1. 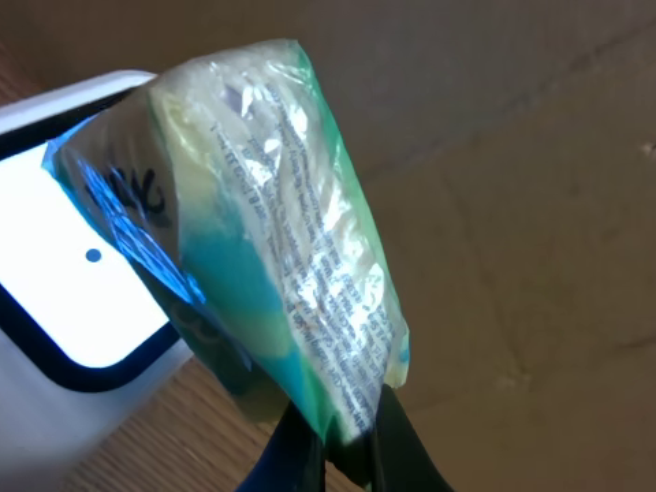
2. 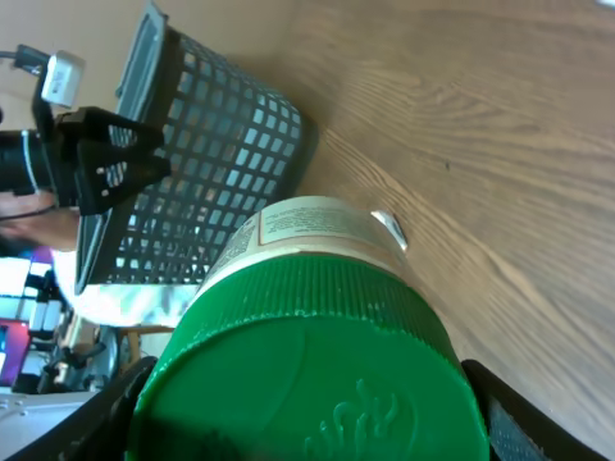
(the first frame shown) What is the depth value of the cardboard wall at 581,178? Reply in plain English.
Its depth is about 17.8 centimeters.
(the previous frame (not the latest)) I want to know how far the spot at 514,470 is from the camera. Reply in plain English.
Looks like 28.2 centimeters.
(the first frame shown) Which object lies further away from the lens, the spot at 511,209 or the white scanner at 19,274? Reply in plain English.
The spot at 511,209 is deeper.
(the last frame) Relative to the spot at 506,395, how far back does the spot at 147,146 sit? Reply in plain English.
40.9 centimeters more distance.
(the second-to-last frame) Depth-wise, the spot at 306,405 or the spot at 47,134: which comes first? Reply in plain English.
The spot at 306,405 sits closer.
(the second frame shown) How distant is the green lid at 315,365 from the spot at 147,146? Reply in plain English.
The distance is about 46.7 centimeters.
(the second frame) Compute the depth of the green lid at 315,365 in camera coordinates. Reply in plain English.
Maybe 6.6 centimeters.
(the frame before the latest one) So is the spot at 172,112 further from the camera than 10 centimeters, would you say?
No.
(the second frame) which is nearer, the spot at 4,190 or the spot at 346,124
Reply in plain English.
The spot at 4,190, by the look of it.
